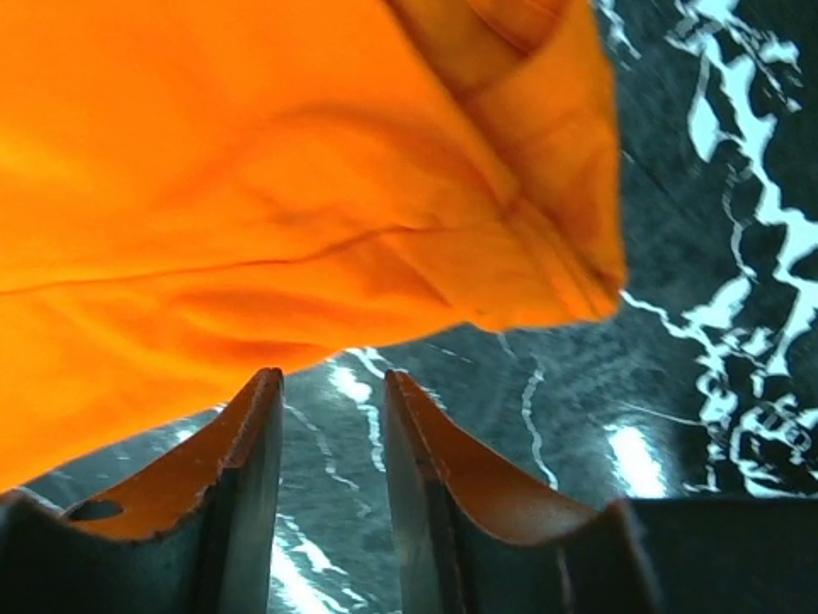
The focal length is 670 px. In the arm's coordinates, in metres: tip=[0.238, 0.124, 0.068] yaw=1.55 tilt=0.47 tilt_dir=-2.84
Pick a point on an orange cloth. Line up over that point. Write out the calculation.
Orange cloth: pixel (133, 148)
Where the gripper would land: (354, 314)
Gap right in the picture ≈ -0.063 m
Gap up in the picture ≈ 0.042 m
Picture right, in the arm's axes = (cos(yaw), sin(yaw)) = (cos(1.55), sin(1.55)) = (0.021, 1.000)
Picture up, in the arm's axes = (-sin(yaw), cos(yaw)) = (-1.000, 0.021)
Move = gap right × picture right + gap up × picture up = -0.063 × (0.021, 1.000) + 0.042 × (-1.000, 0.021) = (-0.043, -0.062) m
New position = tip + move = (0.238, 0.124) + (-0.043, -0.062) = (0.195, 0.062) m
Length of the move = √((-0.043)² + (-0.062)²) = 0.075 m
Already lined up (within 0.02 m)? 0.075 ≥ 0.02, so no
